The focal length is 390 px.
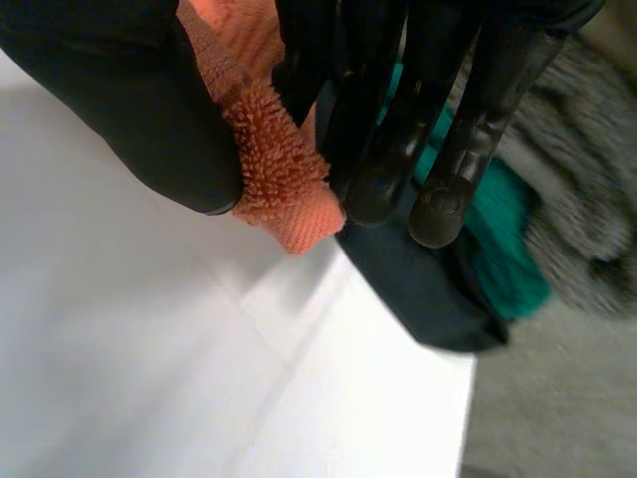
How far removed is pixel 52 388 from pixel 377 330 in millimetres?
142

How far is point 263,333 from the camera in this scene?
14.9 cm

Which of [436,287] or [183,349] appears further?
[436,287]

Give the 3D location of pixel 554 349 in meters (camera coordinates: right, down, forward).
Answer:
(0.458, 0.216, 0.743)

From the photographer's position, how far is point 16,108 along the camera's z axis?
11.0 cm

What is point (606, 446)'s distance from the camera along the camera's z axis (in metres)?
0.810

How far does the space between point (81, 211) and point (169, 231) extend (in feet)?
0.091

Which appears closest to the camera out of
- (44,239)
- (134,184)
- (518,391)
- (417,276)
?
(44,239)

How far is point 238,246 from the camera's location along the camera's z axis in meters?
0.153

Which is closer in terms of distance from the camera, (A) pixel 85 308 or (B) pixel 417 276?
(A) pixel 85 308

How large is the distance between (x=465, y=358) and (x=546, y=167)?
0.141 metres

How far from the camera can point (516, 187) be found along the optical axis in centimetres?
17.5

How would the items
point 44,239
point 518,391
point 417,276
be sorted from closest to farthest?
point 44,239, point 417,276, point 518,391

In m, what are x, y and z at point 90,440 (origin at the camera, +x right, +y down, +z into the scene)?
(-0.061, 0.055, 0.105)

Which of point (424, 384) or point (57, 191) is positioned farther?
point (424, 384)

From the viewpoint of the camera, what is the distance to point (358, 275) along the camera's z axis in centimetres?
20.0

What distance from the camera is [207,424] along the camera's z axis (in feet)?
0.417

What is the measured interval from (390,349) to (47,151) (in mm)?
171

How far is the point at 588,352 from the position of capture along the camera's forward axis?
713mm

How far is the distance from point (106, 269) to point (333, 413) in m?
0.107

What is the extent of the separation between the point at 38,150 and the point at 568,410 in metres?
1.002

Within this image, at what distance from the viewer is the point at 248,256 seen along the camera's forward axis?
0.510ft

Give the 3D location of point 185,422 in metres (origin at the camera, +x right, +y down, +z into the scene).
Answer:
(-0.041, 0.059, 0.122)
